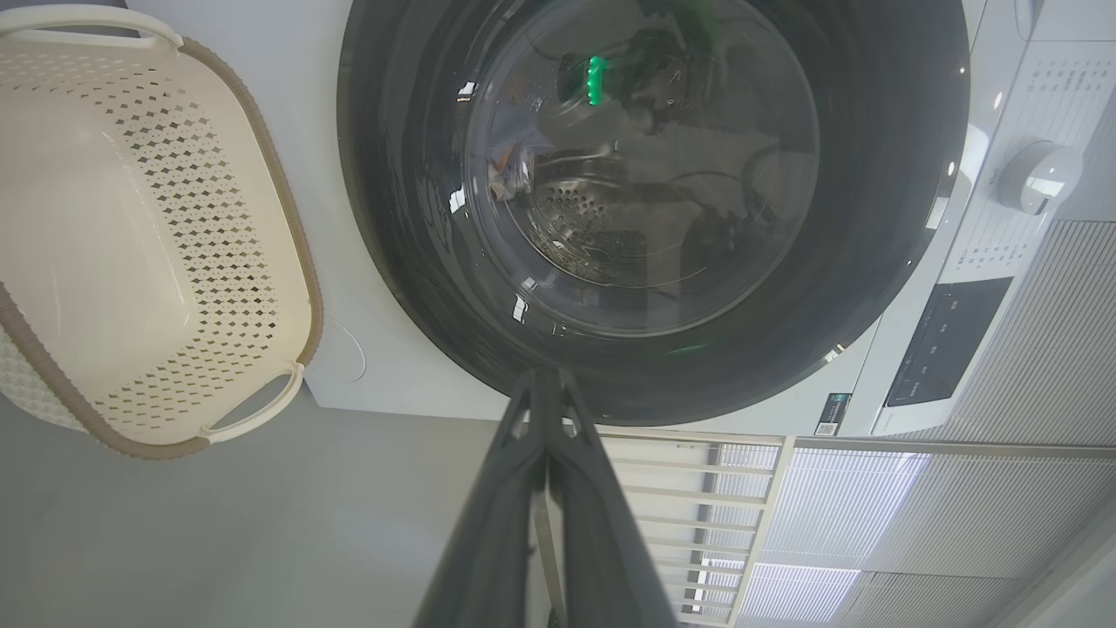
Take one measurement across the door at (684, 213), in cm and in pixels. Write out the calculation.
True size ~ 43.8 cm
Edge pixels: (355, 213), (928, 213)
Apparent size = 928 - 355 = 573 px
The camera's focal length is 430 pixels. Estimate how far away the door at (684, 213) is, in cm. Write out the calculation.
Depth = focal length * true size / apparent size = 430 * 43.8 / 573 = 32.9 cm
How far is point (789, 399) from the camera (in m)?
0.442
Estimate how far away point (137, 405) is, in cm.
33.8
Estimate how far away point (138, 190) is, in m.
0.377
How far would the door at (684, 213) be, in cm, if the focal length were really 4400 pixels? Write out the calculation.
Depth = focal length * true size / apparent size = 4400 * 43.8 / 573 = 336.3 cm
